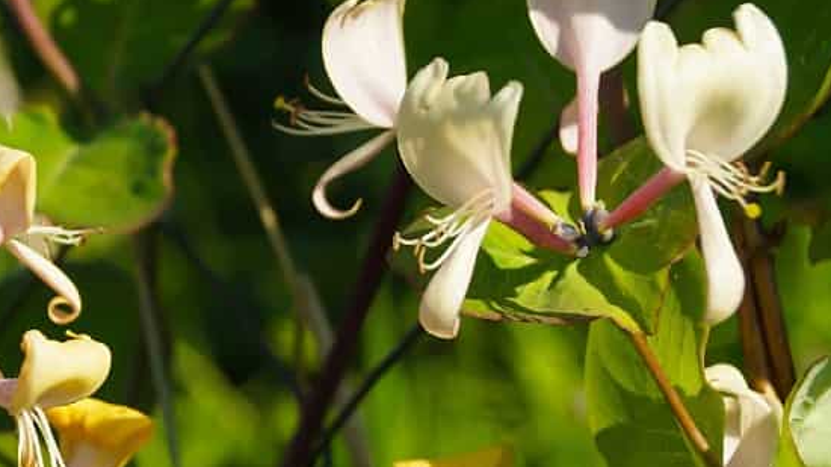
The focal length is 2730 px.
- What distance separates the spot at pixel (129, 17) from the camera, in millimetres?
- 524mm.
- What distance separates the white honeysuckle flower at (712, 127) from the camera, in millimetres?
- 360mm.
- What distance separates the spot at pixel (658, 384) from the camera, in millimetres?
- 375mm.
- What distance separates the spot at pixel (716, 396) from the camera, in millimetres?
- 379mm.
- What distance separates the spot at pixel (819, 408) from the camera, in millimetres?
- 389mm.
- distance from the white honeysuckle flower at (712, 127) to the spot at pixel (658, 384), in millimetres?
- 38mm.
